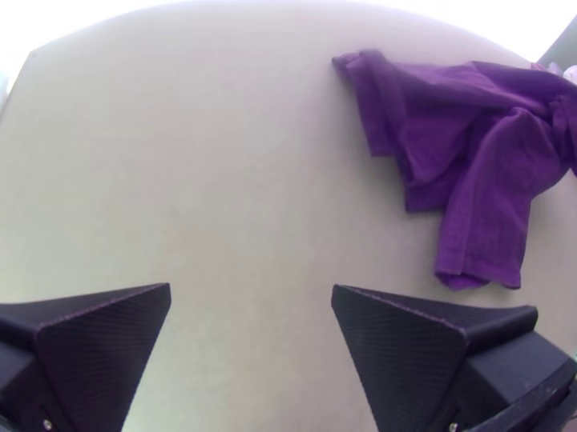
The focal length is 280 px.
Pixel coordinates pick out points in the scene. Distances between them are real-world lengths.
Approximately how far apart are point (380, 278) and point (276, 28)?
0.31 m

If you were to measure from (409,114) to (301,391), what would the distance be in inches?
10.15

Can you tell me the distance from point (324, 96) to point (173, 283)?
0.744ft

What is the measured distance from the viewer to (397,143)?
0.23 m

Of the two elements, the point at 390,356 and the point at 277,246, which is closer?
the point at 390,356

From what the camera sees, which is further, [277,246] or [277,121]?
[277,121]

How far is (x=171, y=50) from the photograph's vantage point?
26.1 cm

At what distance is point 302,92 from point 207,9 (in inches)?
7.99

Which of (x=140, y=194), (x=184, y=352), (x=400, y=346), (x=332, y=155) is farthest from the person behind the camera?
(x=332, y=155)

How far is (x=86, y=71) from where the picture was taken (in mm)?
244

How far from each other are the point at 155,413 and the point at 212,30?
41.3 centimetres

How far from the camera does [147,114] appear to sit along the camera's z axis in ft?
0.77

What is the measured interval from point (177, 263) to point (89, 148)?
0.15m

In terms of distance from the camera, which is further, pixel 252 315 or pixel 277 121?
pixel 277 121

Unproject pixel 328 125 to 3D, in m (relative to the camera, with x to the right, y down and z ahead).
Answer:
(0.040, -0.086, 0.253)

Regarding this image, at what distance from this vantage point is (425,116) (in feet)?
0.76

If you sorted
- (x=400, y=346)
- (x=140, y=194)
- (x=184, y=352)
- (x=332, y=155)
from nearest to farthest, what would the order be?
(x=400, y=346), (x=184, y=352), (x=140, y=194), (x=332, y=155)

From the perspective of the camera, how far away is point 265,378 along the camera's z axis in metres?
0.19

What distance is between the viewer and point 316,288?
0.21 metres

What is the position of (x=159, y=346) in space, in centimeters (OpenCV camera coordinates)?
(-9.8, 10.4, 18.2)

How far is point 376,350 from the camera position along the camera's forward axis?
0.258 feet

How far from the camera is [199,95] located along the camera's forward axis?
246 millimetres

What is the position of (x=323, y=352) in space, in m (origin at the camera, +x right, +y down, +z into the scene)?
(0.030, 0.106, 0.198)
